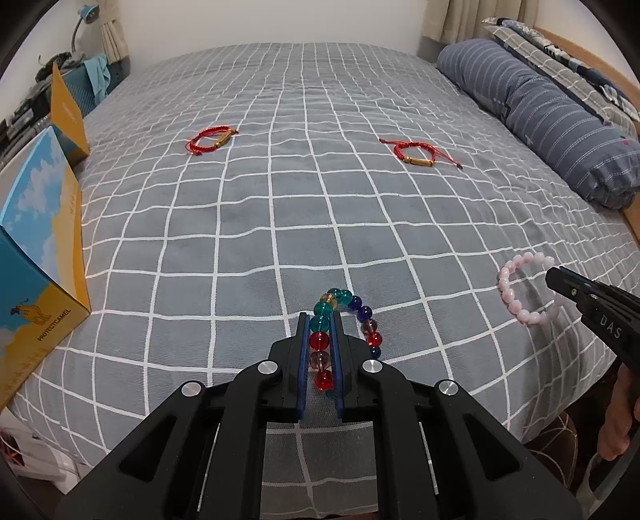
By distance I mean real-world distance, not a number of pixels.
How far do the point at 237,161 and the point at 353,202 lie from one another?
0.137 m

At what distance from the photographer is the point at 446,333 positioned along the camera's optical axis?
14.7 centimetres

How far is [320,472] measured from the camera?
10.0 centimetres

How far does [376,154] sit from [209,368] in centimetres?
27.1

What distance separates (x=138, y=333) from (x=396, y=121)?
1.483ft

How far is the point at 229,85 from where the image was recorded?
1.624ft

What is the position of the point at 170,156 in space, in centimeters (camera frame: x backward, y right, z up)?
(-25.1, -18.9, 13.6)

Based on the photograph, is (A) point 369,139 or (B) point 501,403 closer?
(B) point 501,403

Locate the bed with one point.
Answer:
(304, 200)

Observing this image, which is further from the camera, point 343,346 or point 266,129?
point 266,129

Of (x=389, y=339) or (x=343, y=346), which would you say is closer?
(x=343, y=346)

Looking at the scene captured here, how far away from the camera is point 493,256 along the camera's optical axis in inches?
7.66

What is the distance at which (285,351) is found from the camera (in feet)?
0.292

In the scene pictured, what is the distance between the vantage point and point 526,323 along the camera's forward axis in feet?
0.495

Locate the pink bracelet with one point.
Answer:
(520,296)

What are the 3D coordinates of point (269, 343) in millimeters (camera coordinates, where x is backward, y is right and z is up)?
(-142, -30, -49)

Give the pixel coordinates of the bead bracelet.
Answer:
(319, 341)

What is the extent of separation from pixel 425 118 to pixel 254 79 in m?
0.457

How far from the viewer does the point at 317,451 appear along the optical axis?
10.7 centimetres

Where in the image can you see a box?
(36, 280)

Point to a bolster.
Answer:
(540, 116)

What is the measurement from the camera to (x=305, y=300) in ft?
0.529
